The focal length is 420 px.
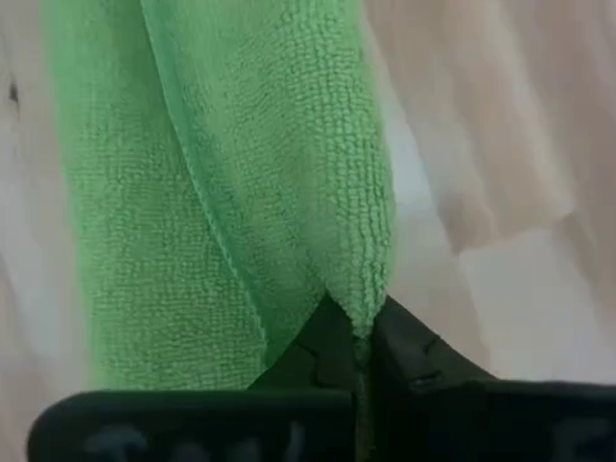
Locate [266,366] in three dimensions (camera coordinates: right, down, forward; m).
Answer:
(-0.013, 0.042, 0.128)

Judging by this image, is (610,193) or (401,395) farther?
(610,193)

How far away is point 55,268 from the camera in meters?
0.139

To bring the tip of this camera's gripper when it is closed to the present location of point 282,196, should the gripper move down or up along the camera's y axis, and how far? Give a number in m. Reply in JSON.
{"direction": "up", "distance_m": 0.028}

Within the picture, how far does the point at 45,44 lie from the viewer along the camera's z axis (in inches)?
5.56

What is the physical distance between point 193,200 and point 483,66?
0.351 ft

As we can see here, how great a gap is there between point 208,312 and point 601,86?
0.493ft

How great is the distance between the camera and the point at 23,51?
144 millimetres

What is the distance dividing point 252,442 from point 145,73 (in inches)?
5.15

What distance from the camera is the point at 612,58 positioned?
14.1 centimetres

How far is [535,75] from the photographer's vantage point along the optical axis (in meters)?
0.141

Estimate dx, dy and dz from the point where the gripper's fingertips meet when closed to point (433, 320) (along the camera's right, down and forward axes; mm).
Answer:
(30, 10, 27)

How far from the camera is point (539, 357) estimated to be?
135mm

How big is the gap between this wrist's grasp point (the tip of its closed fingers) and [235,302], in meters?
0.038

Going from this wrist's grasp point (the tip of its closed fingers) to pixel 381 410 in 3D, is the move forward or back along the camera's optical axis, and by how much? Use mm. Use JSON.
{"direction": "back", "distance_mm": 34}

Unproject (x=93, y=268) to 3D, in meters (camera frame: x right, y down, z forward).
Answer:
(-0.068, 0.012, 0.132)

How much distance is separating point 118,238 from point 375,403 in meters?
0.094

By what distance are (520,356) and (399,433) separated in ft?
0.292

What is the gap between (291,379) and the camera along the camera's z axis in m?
0.062

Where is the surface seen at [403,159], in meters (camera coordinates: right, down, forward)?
(0.032, -0.024, 0.139)

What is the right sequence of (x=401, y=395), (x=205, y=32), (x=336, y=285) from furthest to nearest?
(x=205, y=32)
(x=336, y=285)
(x=401, y=395)

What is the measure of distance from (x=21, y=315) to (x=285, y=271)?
0.094 m

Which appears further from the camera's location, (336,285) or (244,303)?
(244,303)

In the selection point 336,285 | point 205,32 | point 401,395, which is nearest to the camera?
point 401,395

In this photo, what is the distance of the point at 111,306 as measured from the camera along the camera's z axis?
12.9 cm

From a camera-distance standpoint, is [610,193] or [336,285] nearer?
[336,285]

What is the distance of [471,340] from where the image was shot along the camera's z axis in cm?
13.6
